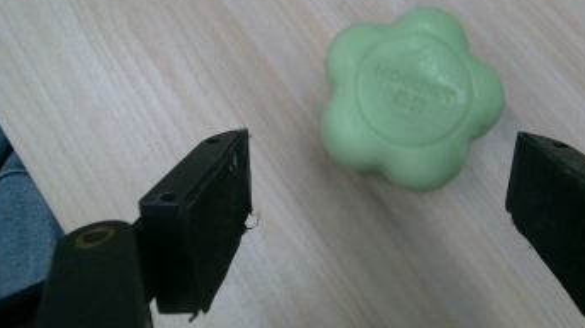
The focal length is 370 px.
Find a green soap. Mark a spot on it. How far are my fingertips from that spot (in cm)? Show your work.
Where the fingertips would meet: at (372, 145), depth ≈ 11.2 cm
Green soap: at (417, 102), depth ≈ 12.1 cm
Ahead = object depth - fingertip depth = 12.1 - 11.2 = 0.9 cm
Right of the fingertips ≈ 1.6 cm
Down from the fingertips ≈ -1.3 cm
Straight-line distance = √(ahead² + right² + down²) = √(0.9² + 1.6² + (-1.3)²) = 2.2 cm
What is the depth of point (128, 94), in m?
0.157
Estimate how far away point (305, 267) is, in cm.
14.7
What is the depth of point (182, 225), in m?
0.063
